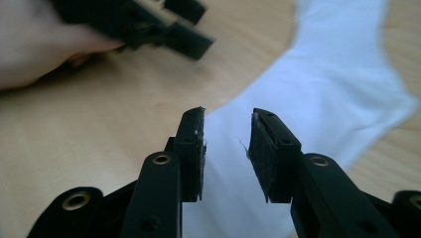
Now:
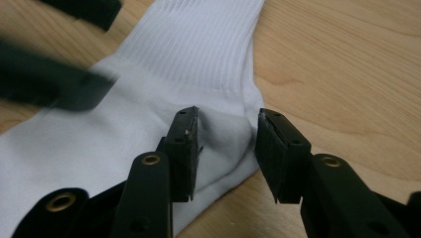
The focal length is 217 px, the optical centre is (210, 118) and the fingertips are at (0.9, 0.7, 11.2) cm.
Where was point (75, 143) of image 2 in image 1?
[209, 114]
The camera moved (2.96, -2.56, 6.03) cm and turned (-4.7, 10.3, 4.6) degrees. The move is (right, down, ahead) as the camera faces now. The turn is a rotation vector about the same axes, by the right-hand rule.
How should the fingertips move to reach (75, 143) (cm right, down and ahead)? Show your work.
Same point in image 1: (209, 114)
Lens distortion: small
Corrected for the turn = (209, 114) rotated by (4.7, -10.3, -4.6) degrees = (168, 98)
Disparity in x = 168 − 75 = 93 px
Pixels from centre = 168 − 210 = -42 px
Depth = (focal length × move right − pixels from centre × move ahead) / disparity = (217 × 2.96 − (-42) × 6.03) / 93 = (642.32 − (-253.26)) / 93 = 895.58 / 93 = 9.6 cm
Right of the camera = (x − centre x) × depth / focal length = (75 − 210) × 9.6 / 217 = -6.0 cm
Down from the camera = (y − centre y) × depth / focal length = (143 − 118) × 9.6 / 217 = 1.1 cm
Offset = (right, down, depth) − fingertips = (-6.0, 1.1, 9.6) − (0.9, 0.7, 11.2) = (-6.9, 0.4, -1.6) cm
Would the fingertips close on that exact spot? no
